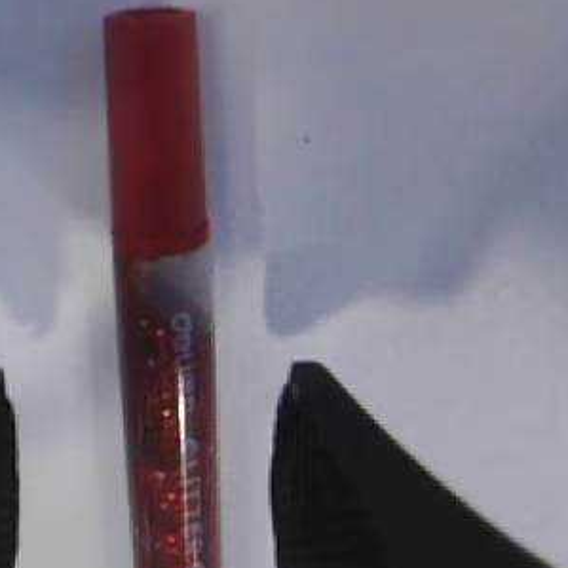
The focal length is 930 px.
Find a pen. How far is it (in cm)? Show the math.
Location: (162, 348)
Opposite edges: (121, 350), (214, 346)
Size in the image = √((214 - 121)² + (350 - 346)²) = 93 px
Real size ≈ 1.4 cm
Distance = focal length · real size / size in the image = 930 · 1.4 / 93 = 14.0 cm
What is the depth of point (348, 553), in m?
0.09
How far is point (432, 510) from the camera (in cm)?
8.3
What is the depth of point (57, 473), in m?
0.16
